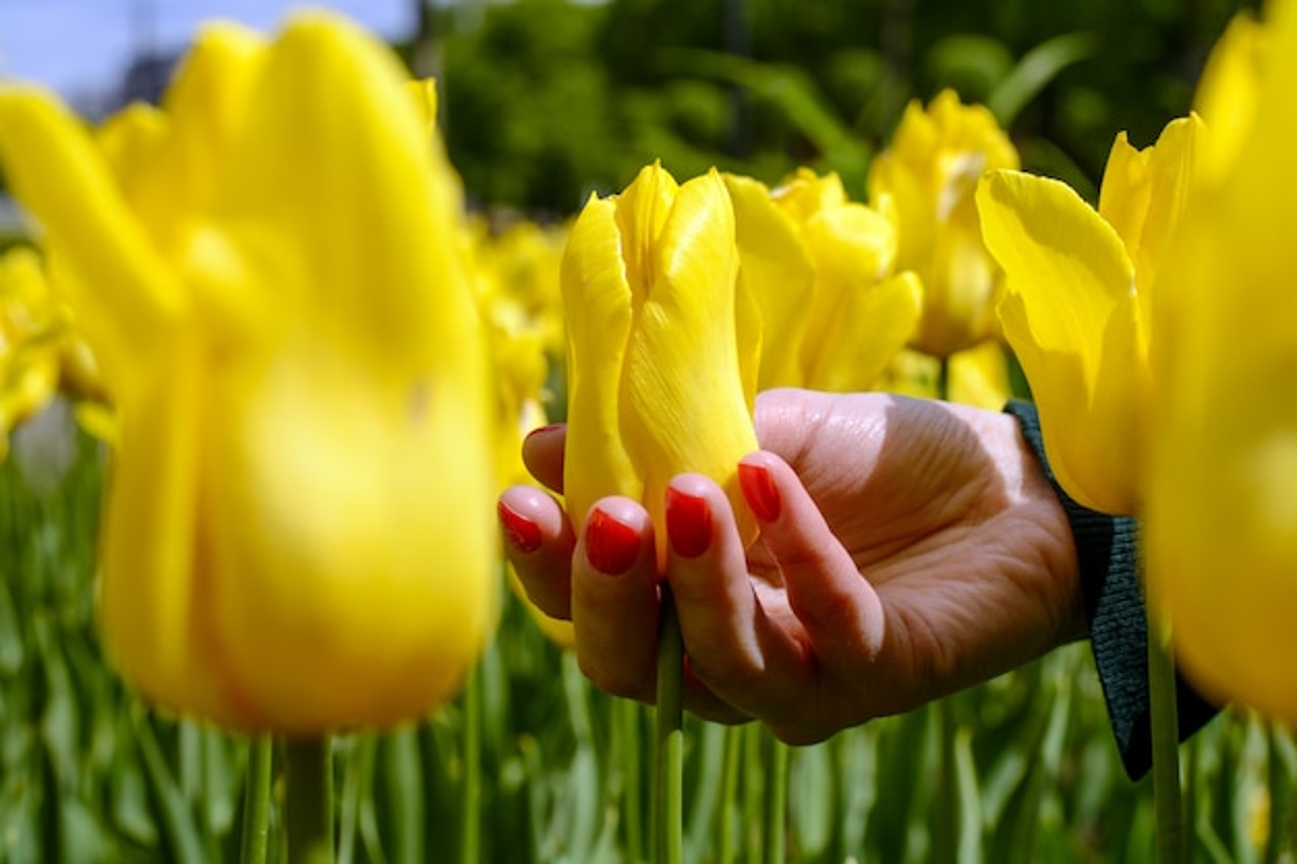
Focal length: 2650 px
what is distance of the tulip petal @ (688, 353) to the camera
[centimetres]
53.9 centimetres
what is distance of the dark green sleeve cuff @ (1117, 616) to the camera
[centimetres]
69.7 centimetres
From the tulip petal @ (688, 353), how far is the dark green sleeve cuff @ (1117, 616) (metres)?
0.206 metres
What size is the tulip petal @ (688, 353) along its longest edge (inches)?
2.9 inches
